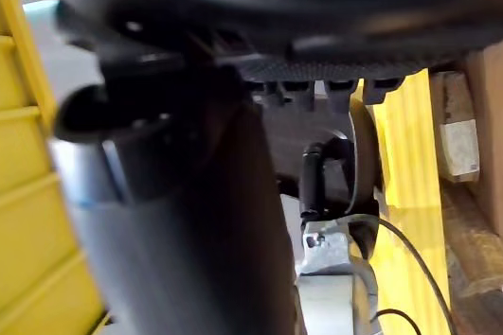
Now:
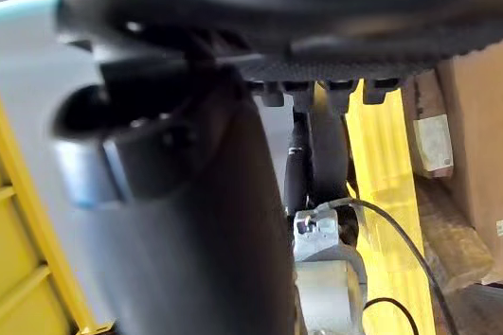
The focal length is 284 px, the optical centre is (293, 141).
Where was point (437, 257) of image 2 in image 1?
[457, 261]
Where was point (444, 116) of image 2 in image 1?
[473, 121]
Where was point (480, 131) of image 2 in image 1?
out of view
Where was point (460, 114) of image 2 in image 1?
[489, 120]
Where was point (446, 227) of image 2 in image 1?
[469, 232]
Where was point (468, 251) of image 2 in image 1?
[490, 257]
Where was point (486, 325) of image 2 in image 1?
out of view
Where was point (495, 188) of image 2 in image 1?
out of view
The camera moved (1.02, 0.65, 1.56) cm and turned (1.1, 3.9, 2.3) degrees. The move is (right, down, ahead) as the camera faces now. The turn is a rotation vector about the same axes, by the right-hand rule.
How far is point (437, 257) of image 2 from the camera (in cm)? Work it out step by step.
In image 1: (457, 261)
Lens distortion: small
With the camera's turn undone = (457, 261) rotated by (-1.1, -3.9, -2.3) degrees = (438, 257)
Parallax in x = 438 − 437 = 1 px, too small to triangulate
Depth ≈ 47.5 cm
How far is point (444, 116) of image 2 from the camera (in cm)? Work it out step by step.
In image 1: (473, 121)
Lens distortion: small
With the camera's turn undone = (473, 121) rotated by (-1.1, -3.9, -2.3) degrees = (446, 121)
Parallax in y = 121 − 116 = 5 px, too small to triangulate
Depth ≈ 44.5 cm
